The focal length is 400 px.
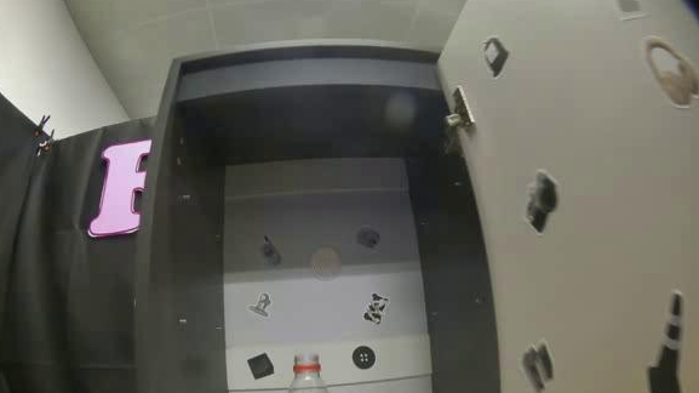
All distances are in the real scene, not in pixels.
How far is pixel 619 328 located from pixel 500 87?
257 millimetres

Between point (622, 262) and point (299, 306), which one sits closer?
point (622, 262)

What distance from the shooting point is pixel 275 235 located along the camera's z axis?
25.22 inches

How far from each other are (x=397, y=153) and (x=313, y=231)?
22.5cm

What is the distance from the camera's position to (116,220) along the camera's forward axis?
823 millimetres

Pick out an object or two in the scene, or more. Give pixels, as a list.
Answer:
- cabinet (178, 308)

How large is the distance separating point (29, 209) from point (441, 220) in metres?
1.023

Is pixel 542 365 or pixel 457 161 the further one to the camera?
pixel 457 161

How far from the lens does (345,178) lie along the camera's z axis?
2.304 ft

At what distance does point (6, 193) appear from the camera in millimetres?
824

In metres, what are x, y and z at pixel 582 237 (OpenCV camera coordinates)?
(0.164, 0.022, 0.237)

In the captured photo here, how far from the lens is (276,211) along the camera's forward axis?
65.8 centimetres

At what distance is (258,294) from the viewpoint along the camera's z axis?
23.46 inches

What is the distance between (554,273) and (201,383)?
0.432 meters

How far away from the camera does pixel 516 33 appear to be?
0.297m

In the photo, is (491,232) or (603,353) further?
(491,232)

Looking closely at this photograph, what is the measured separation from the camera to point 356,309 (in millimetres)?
609

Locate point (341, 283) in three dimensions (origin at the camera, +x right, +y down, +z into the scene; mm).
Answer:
(-13, 162, 624)
